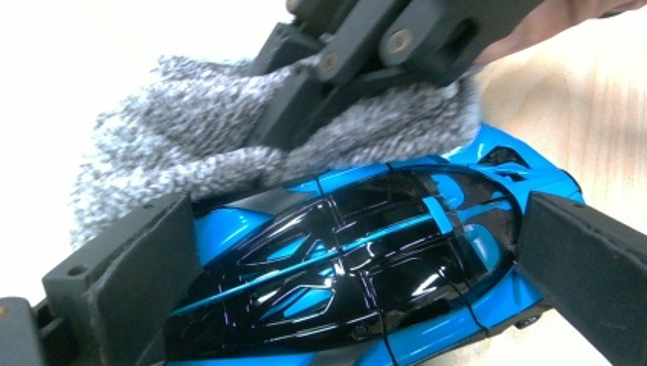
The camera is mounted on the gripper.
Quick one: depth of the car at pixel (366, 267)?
8.8 cm

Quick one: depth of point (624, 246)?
6.1 cm

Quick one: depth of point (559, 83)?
16.4 cm

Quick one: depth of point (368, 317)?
8.3 cm

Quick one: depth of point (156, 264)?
6.5 cm

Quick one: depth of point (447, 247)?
9.1 cm

